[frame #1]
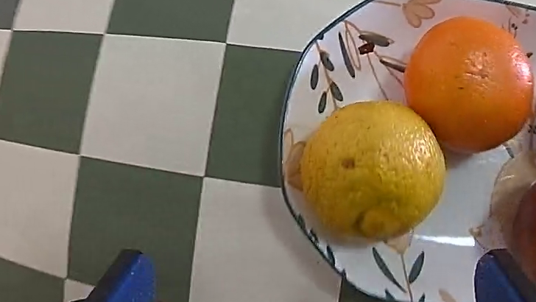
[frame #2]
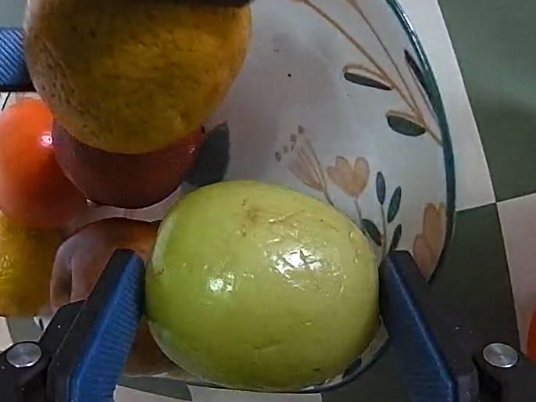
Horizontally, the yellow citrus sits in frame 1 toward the right.
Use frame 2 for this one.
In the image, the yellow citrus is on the left.
